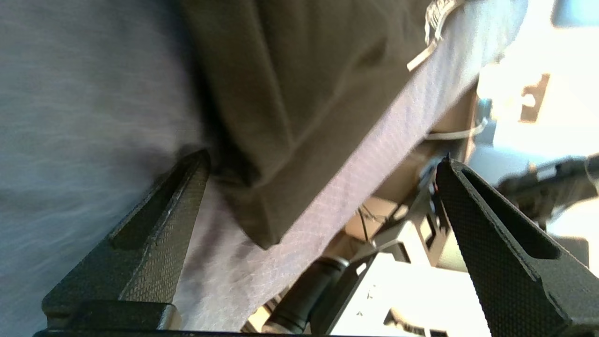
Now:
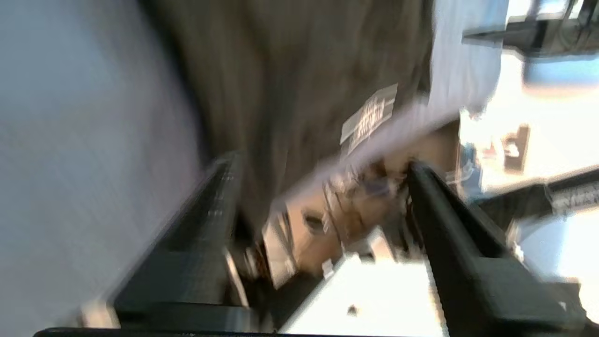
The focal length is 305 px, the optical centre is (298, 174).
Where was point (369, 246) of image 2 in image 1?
[400, 234]
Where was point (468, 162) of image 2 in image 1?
[483, 115]
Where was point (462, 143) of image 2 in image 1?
[479, 96]
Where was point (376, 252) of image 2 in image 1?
[406, 239]
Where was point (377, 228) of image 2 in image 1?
[407, 214]
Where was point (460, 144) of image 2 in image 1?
[477, 97]
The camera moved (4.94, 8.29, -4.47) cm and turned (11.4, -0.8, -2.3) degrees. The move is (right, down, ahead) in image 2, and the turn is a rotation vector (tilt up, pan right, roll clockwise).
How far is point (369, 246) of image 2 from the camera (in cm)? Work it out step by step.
Match in image 1: (400, 234)
Lens distortion: small
With the camera's turn undone = (400, 234) rotated by (-11.4, 0.8, 2.3) degrees = (408, 306)
Disparity in y = 306 - 246 = 60 px
Pixels from centre = 306 - 174 = 132 px
Depth = (focal length * move down - pixels from centre * move ahead) / disparity = (305 * 8.29 - 132 * (-4.47)) / 60 = (2528.45 - (-590.04)) / 60 = 3118.49 / 60 = 52.0 cm
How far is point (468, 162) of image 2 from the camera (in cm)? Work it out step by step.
Match in image 1: (483, 115)
Lens distortion: small
With the camera's turn undone = (483, 115) rotated by (-11.4, 0.8, 2.3) degrees = (487, 184)
Disparity in y = 184 - 162 = 22 px
Pixels from centre = 184 - 174 = 10 px
Depth = (focal length * move down - pixels from centre * move ahead) / disparity = (305 * 8.29 - 10 * (-4.47)) / 22 = (2528.45 - (-44.7)) / 22 = 2573.15 / 22 = 117.0 cm
